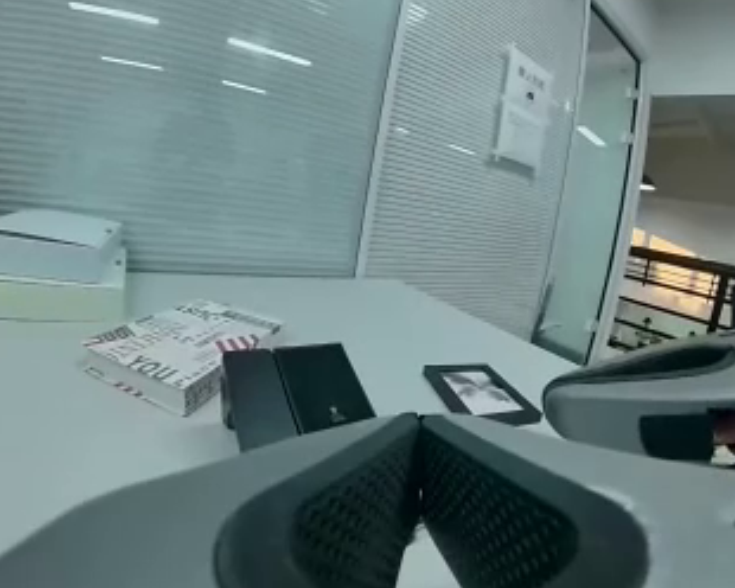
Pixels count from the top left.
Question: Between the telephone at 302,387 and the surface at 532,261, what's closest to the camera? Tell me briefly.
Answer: It's the telephone at 302,387.

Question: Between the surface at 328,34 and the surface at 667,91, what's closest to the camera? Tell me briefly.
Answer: It's the surface at 328,34.

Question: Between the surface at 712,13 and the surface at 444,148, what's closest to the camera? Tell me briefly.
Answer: It's the surface at 444,148.

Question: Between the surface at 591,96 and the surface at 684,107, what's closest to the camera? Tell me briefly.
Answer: It's the surface at 591,96.

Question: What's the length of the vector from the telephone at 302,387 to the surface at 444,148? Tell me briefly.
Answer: Best guess: 1.1 m.

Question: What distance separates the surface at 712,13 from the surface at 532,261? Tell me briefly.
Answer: Roughly 2.5 m.

